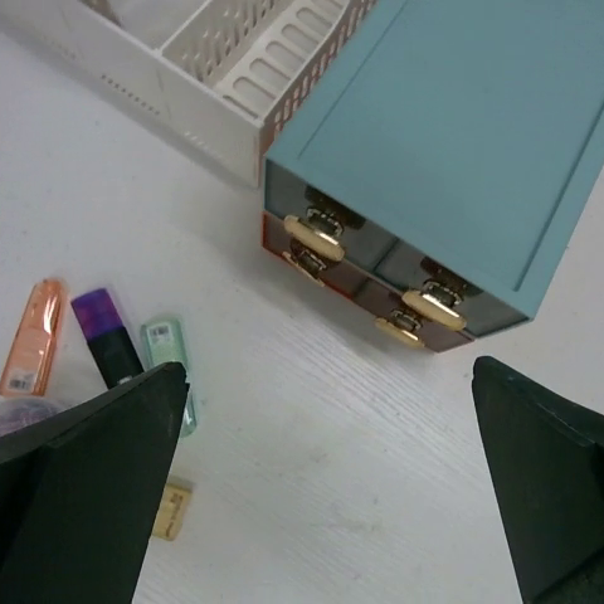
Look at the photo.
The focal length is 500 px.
Q1. To land on the teal box at pixel (x=459, y=126), should the brass knob at pixel (x=403, y=321) move up or down on screen?
A1. up

Q2. In the camera image, which side of the teal box at pixel (x=459, y=126) is the gripper on: left or right?
A2. left

Q3. Keeping the brass knob at pixel (x=403, y=321) still, would the gripper need to go left to be in line with it? Reply YES or NO.
A3. NO

